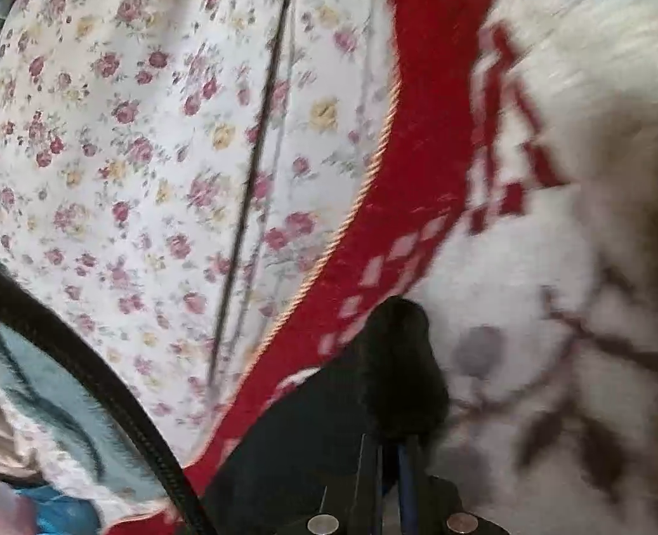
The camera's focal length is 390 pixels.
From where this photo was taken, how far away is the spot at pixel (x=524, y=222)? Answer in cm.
16.9 cm
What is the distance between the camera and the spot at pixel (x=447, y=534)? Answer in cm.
6.7 cm
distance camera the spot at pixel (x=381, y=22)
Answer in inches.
10.0 in
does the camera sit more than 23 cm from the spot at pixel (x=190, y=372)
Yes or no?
yes
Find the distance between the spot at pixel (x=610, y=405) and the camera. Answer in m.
0.099 m
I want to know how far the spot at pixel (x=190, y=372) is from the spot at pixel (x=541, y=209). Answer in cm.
41.4 cm
